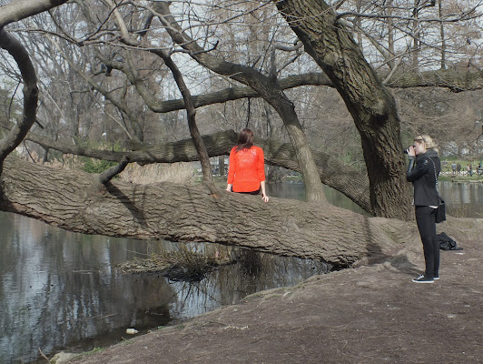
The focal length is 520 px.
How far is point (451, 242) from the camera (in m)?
7.305
